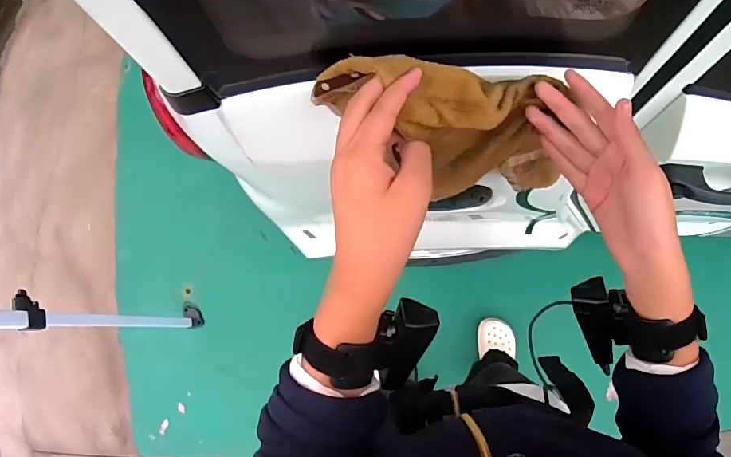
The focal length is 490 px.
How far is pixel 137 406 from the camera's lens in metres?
1.466

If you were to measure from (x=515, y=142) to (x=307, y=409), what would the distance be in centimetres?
28.9

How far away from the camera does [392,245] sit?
12.17 inches

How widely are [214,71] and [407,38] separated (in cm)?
15.8

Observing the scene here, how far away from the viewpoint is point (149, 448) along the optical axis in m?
1.443

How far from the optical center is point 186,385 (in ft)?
4.823

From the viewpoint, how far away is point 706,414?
11.79 inches

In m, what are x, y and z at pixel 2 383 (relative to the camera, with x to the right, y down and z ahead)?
(-1.573, 0.553, 1.610)

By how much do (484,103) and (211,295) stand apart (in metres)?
1.299

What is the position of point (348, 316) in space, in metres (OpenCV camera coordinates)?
(-0.011, 0.058, 0.322)

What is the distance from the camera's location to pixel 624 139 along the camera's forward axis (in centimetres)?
30.6

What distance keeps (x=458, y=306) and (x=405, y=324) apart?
1.026 m

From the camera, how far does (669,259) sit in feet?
0.965

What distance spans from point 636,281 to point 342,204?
218 mm

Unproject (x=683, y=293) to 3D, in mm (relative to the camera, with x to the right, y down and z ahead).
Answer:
(230, 34, 302)

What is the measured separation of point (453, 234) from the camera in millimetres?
1022

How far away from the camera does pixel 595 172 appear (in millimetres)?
352
